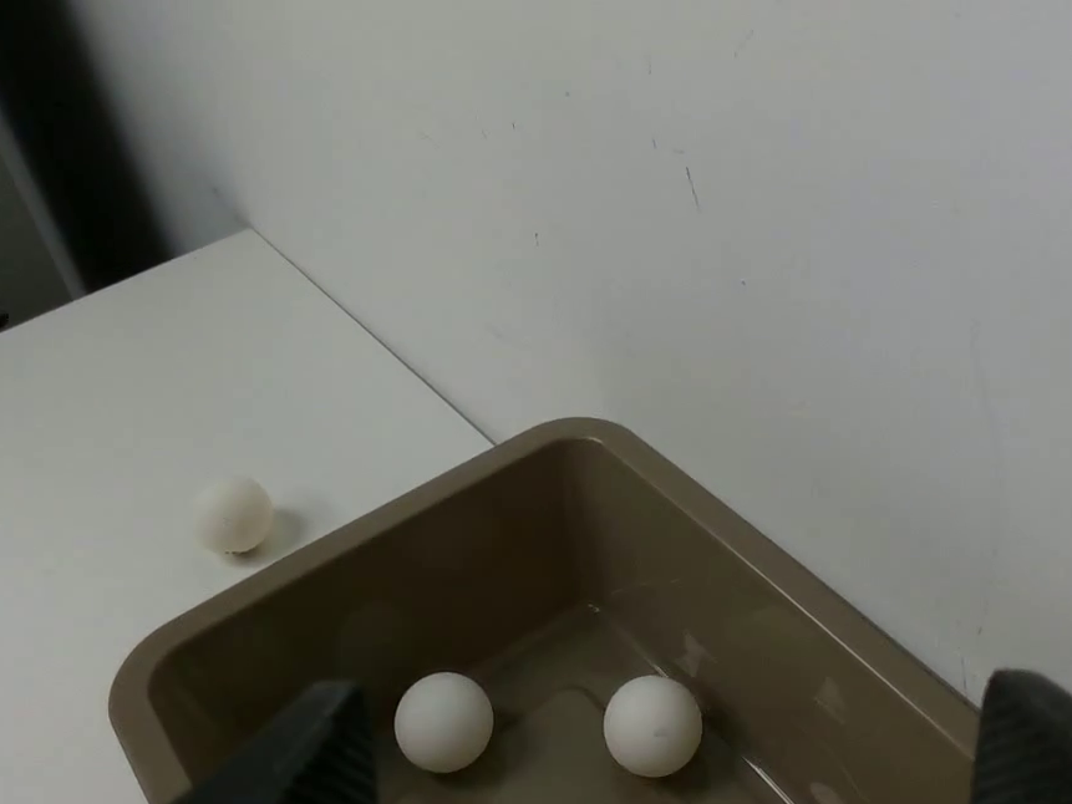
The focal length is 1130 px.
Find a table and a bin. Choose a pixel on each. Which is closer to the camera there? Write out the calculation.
Table: at (31, 548), depth ≈ 59.6 cm
Bin: at (545, 672), depth ≈ 51.9 cm
Compare the depths: 51.9 < 59.6
Closer to the camera: bin
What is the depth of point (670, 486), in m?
0.454
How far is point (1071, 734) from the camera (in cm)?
9.9
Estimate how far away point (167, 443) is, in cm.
65.6
